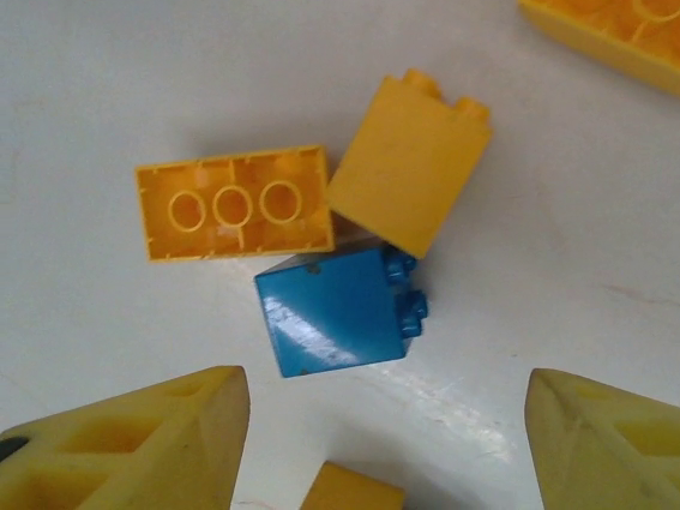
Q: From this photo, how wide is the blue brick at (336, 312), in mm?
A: Approx. 33 millimeters
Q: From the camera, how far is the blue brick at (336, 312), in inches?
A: Approx. 5.2 inches
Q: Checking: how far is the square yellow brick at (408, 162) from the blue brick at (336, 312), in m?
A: Approx. 0.046 meters
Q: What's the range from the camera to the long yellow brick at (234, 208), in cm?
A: Approx. 14.8 centimeters
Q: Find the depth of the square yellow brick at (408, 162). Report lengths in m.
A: Approx. 0.123 meters
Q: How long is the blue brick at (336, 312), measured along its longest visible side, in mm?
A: Approx. 49 millimeters
